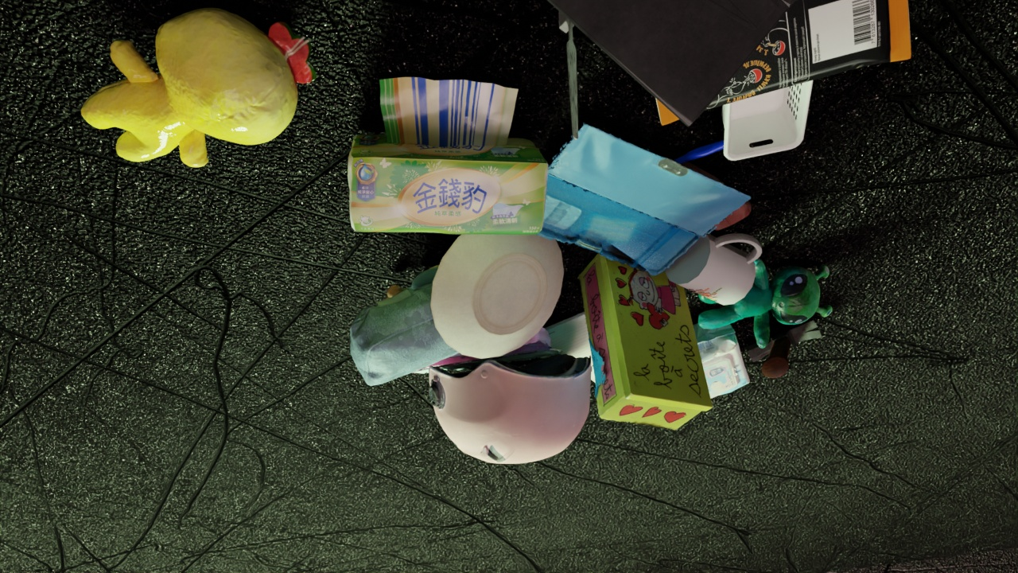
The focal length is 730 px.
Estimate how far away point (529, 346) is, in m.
1.061
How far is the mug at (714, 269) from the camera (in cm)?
92.9
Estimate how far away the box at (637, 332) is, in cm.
92.3
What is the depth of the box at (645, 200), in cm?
84.3
